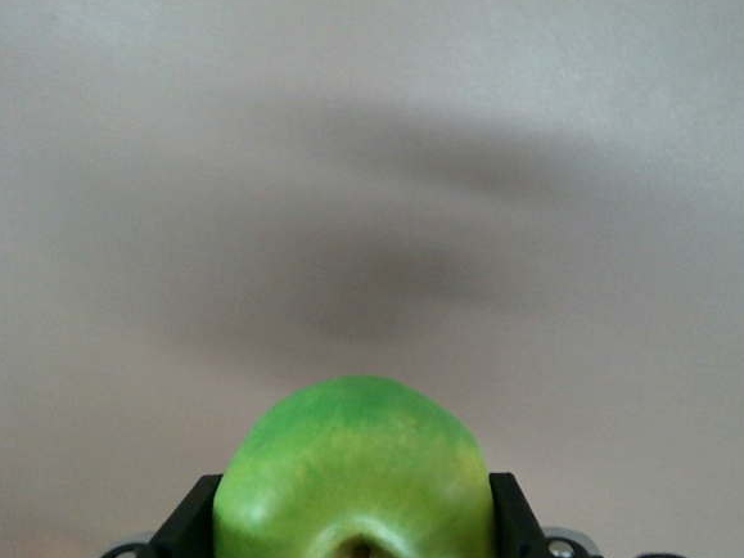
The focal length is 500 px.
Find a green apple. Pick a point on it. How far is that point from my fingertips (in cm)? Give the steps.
Where the fingertips would meet: at (358, 486), depth ≈ 16.4 cm
Green apple: at (355, 503), depth ≈ 12.0 cm
Forward = object depth - fingertip depth = 12.0 - 16.4 = -4.4 cm
Right of the fingertips ≈ 0.2 cm
Down from the fingertips ≈ -1.2 cm
Straight-line distance = sqrt(forward^2 + right^2 + down^2) = sqrt((-4.4)^2 + 0.2^2 + (-1.2)^2) = 4.6 cm
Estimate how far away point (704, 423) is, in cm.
37.4
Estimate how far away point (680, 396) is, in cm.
37.2
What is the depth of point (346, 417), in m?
0.13
